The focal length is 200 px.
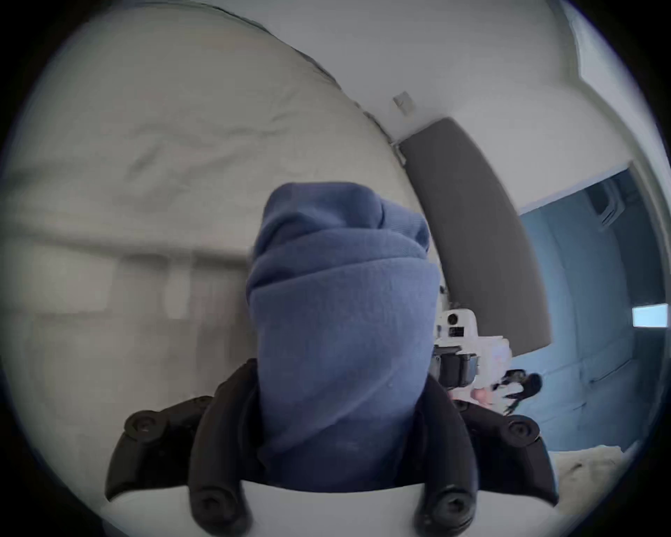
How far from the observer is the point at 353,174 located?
0.430 m

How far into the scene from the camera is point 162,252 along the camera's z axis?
0.110m

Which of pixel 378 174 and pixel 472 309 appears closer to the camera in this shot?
pixel 378 174

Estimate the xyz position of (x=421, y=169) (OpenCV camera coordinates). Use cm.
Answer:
(56.3, -65.6, 112.8)

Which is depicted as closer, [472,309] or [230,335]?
[230,335]

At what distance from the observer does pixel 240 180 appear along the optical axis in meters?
0.184

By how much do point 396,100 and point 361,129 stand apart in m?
0.583

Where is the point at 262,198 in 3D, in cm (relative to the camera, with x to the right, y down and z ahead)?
(-8.2, -7.9, 20.2)

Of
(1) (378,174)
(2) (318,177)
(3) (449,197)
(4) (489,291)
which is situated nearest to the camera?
(2) (318,177)

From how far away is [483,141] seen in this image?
3.021ft

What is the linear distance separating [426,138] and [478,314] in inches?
47.87

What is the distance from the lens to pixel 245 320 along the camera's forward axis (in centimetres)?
15.2

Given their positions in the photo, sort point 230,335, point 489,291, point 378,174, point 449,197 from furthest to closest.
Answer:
point 449,197
point 489,291
point 378,174
point 230,335

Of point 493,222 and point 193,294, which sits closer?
point 193,294

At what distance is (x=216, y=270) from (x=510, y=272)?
1.053 metres

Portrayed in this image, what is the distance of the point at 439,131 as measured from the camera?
1071mm

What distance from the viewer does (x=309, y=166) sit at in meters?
0.298

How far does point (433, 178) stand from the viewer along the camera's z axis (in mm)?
1060

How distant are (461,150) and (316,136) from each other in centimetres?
113.2

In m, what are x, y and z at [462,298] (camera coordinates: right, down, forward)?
(0.605, 0.138, 0.823)

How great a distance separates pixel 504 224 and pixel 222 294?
3.697ft

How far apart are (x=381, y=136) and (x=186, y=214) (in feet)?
4.113

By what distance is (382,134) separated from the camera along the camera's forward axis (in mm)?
1122
